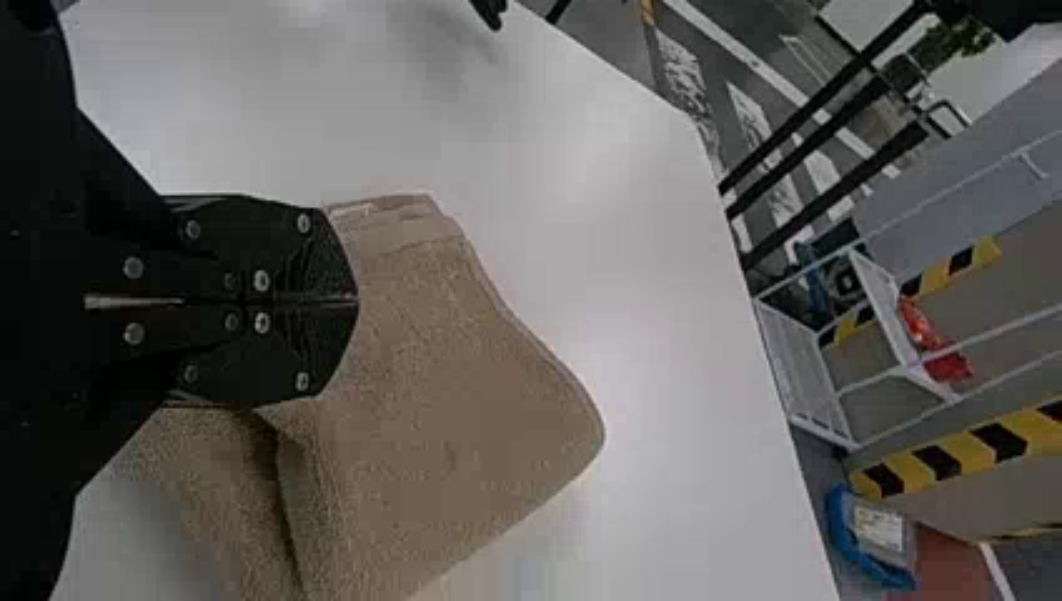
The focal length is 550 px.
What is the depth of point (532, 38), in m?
0.658
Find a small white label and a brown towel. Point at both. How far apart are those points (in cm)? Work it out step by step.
Small white label: at (880, 524), depth: about 174.3 cm
Brown towel: at (447, 431), depth: about 26.3 cm
Offset in the image plane: about 132.9 cm
Depth offset = 174.3 - 26.3 = 148.0 cm
Distance = sqrt(offset in the image plane^2 + depth offset^2) = sqrt(132.9^2 + 148.0^2) = 198.9 cm
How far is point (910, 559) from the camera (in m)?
1.722
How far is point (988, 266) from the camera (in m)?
1.917
